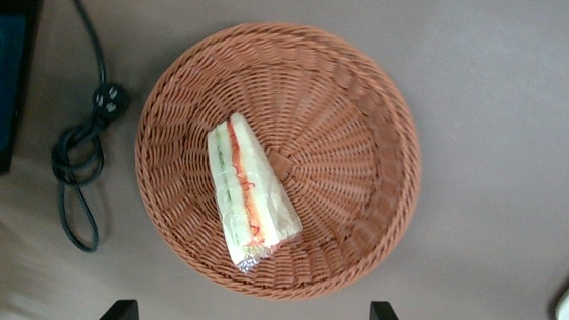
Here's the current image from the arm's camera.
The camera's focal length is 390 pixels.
Which is narrower when measured in real life, the round reddish-brown wicker basket at (359, 113) or the sandwich at (249, 192)? -> The sandwich.
In the image, to move the sandwich at (249, 192) to the plug at (110, 101), is the direction down or up? -> Up.
Going by the image alone, is the sandwich at (249, 192) on the right or the left of the plug at (110, 101)? -> Right.
How should the round reddish-brown wicker basket at (359, 113) be displaced, using the camera's left/right, up/down and forward/back directions, so that it sits where the sandwich at (249, 192) is? Give it in inches. -> 4.4 in to the left; 3.2 in down; 1.9 in back.
